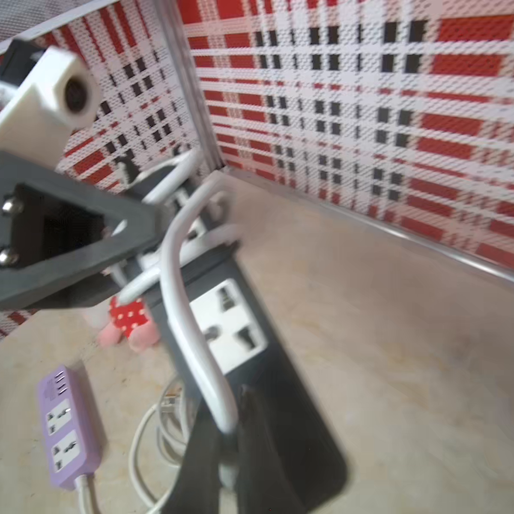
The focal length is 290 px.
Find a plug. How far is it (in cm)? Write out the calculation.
Location: (70, 441)
Edge pixels: (57, 368), (77, 476)
Span in pixels = √((77 − 57)² + (476 − 368)²) = 110 px
Physical span ≈ 15.3 cm
Distance from the camera = focal length × physical span / span in pixels = 290 × 15.3 / 110 = 40.3 cm
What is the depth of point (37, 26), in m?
0.455
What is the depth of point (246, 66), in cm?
55.9
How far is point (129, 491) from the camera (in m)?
0.354
